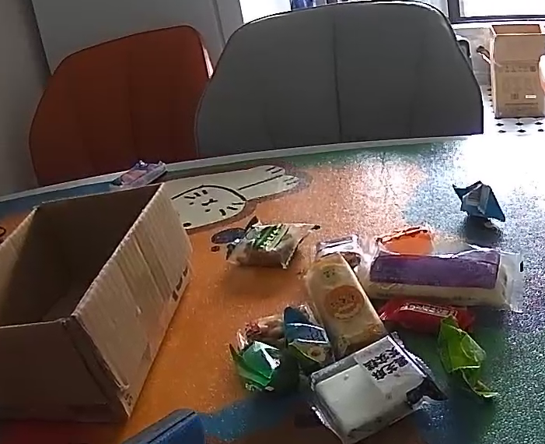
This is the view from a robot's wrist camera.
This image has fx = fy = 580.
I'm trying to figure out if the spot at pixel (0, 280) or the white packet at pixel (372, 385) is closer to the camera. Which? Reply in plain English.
The white packet at pixel (372, 385) is the nearer one.
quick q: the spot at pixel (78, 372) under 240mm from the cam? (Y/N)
N.
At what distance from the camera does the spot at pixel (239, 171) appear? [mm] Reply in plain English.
Its depth is about 754mm.
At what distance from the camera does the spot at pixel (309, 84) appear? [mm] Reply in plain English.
It's 941mm away.
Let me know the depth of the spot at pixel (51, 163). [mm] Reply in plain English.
The spot at pixel (51, 163) sits about 1184mm away.
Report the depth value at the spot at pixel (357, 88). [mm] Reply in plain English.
Close to 922mm.
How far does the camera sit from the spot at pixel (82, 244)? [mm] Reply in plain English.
It's about 553mm away.
